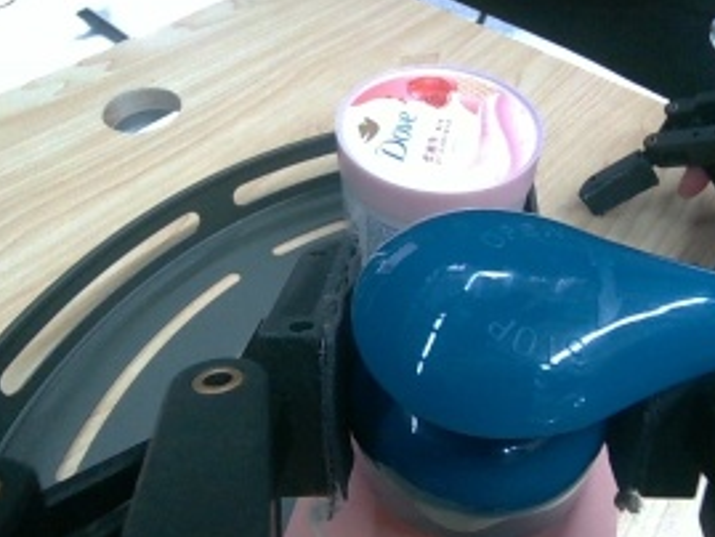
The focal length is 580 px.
How far away does the pink tub at (437, 134) sit from the point where this was shot? 25.9 centimetres.
Answer this for the image: the pump bottle at (516, 386) closer to the camera than point (317, 152)? Return a boolean. True
Depth estimate for point (115, 59), please. 44.0 centimetres.
Between the pink tub at (437, 134) and point (394, 315), how far is it? 19.5 centimetres.
Could you check which is nearer to the camera, point (344, 272) or point (112, 51)? Point (344, 272).
